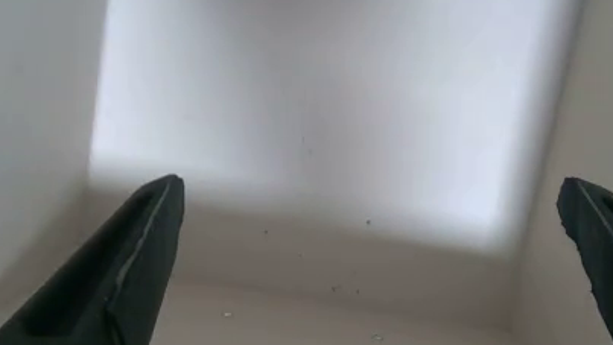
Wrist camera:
camera range to the bare drawer floor at pixel x=311, y=98 = 14.2 inches
the spot at pixel x=244, y=63 depth from viewpoint = 14.1 inches
the spot at pixel x=215, y=271 camera depth = 14.3 inches
depth to the spot at pixel x=178, y=2 = 13.8 inches
camera depth of the spot at pixel x=37, y=88 = 11.2 inches
the spot at pixel x=353, y=275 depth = 14.6 inches
the bare drawer floor at pixel x=311, y=98 ↔ the spot at pixel x=37, y=88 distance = 6.6 inches
distance between the spot at pixel x=414, y=84 and the spot at pixel x=215, y=271 = 7.7 inches
